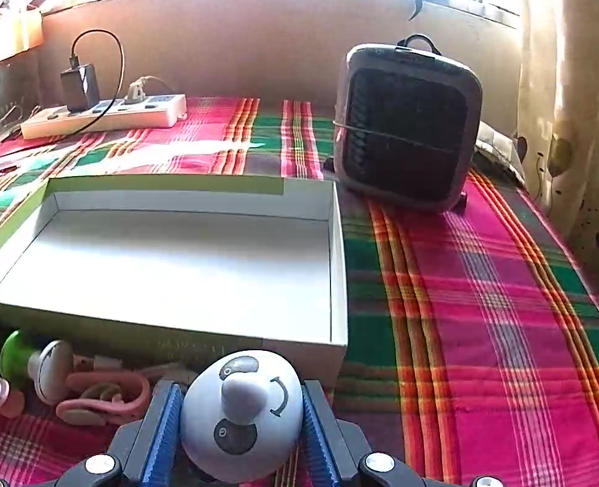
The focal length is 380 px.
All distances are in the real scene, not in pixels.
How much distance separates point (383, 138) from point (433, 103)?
0.167ft

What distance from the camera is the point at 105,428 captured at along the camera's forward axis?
14.7 cm

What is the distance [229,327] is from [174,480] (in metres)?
0.09

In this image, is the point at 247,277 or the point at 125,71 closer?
the point at 247,277

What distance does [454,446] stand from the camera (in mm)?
157

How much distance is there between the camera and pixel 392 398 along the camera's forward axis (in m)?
0.18

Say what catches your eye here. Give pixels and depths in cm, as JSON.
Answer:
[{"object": "round panda toy", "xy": [242, 425], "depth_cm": 9.3}, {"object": "small heater", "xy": [406, 125], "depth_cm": 27.7}]

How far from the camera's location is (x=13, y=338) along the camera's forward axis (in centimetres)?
14.5

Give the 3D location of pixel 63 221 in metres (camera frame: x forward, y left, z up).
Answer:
(0.275, 0.197, 0.025)

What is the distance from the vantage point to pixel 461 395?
181mm

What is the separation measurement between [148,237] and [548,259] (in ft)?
1.13

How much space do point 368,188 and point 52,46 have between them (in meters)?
0.66

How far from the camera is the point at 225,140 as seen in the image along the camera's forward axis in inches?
16.52

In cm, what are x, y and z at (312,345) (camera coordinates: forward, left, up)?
(15.9, -0.6, -4.3)

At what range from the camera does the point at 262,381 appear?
9.9 centimetres

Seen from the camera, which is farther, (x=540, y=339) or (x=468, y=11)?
(x=468, y=11)

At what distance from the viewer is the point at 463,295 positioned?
0.24 metres

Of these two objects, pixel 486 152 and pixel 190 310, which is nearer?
pixel 190 310
